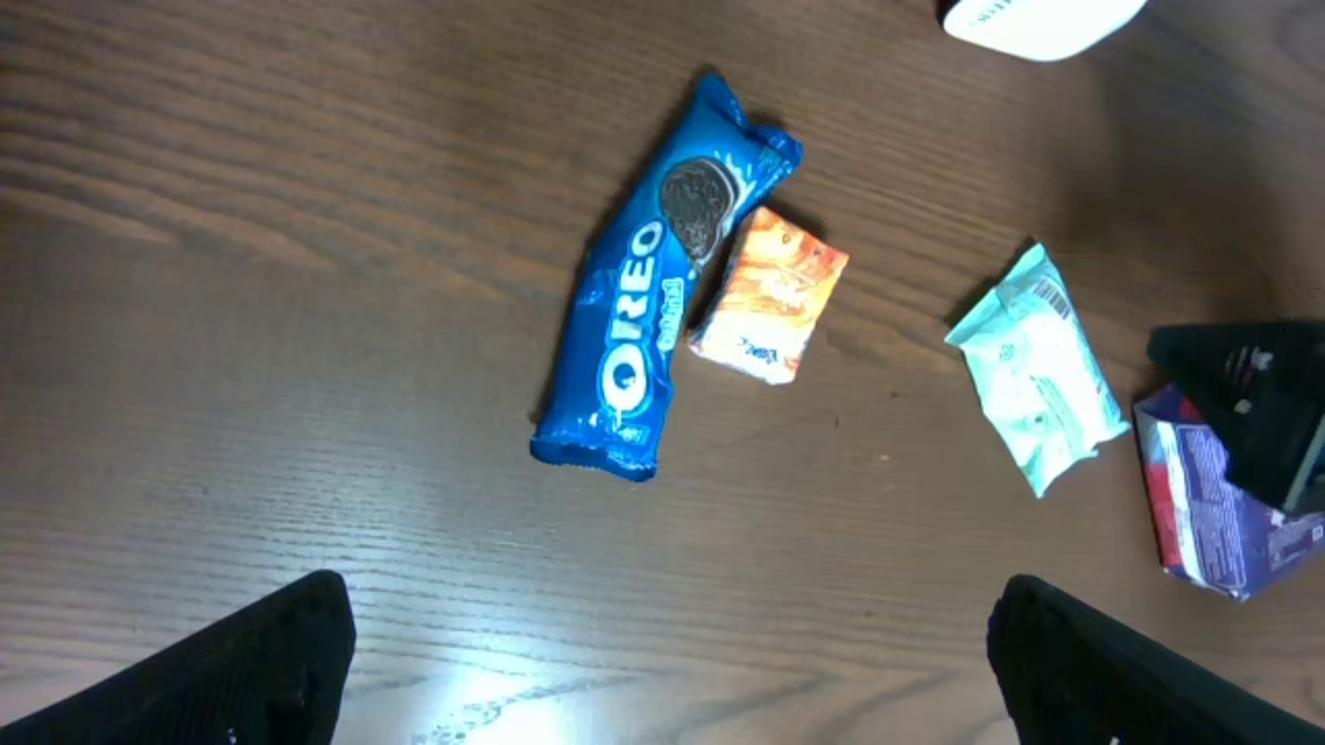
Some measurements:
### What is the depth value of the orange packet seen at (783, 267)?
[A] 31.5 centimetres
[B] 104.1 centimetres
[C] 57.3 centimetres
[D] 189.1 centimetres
[A]

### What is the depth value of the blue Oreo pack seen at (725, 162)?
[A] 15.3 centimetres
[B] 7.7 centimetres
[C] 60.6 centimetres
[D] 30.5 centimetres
[D]

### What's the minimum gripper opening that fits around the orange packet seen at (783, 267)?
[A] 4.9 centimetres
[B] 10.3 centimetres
[A]

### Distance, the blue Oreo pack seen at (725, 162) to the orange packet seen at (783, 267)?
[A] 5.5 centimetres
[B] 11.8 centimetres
[A]

